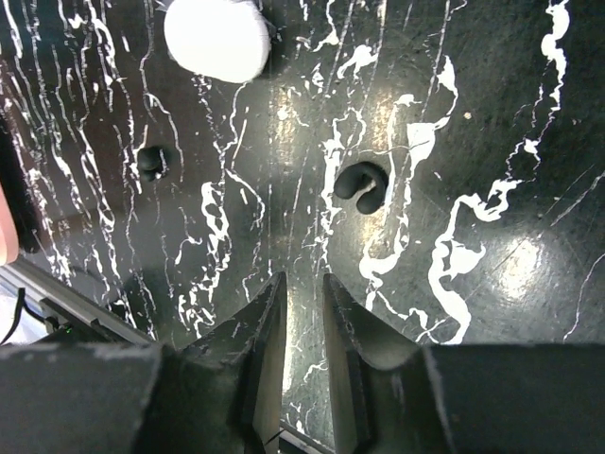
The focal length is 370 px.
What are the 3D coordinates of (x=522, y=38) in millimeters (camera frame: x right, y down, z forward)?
(82, -73, 139)

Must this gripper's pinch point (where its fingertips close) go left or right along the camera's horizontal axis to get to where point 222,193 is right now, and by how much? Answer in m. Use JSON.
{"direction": "left", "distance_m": 0.057}

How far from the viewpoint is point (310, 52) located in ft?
0.617

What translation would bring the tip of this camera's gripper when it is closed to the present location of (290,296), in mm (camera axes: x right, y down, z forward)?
(-9, 27, 111)

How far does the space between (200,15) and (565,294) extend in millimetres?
222

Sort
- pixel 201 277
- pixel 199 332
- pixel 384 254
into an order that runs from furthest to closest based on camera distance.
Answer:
pixel 199 332 → pixel 201 277 → pixel 384 254

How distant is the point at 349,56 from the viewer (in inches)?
7.00

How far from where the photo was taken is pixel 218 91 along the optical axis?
0.230m

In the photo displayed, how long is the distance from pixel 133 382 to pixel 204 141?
0.784ft

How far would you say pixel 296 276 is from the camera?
0.250 meters

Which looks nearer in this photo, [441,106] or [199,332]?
[441,106]

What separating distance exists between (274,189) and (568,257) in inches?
6.19

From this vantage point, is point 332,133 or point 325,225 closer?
point 332,133

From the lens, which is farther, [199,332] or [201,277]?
[199,332]

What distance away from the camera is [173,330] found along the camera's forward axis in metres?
0.372

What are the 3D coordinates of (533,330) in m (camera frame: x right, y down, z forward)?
(0.109, 0.048, 0.175)

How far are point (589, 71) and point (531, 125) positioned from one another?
0.024 metres

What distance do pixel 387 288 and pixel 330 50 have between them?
5.13 inches

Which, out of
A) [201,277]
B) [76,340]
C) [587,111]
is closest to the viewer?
[587,111]

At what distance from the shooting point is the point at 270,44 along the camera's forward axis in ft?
0.649

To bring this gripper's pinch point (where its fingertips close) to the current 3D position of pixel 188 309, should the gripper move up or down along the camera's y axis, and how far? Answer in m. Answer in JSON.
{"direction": "down", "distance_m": 0.053}

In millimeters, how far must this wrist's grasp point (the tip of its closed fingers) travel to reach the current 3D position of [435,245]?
79

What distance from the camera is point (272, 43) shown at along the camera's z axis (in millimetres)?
198

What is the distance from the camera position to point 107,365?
3.3 centimetres

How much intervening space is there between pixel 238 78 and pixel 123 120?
0.146 metres

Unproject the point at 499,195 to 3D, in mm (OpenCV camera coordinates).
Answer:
(86, -16, 163)

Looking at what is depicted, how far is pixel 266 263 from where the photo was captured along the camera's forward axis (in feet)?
0.859
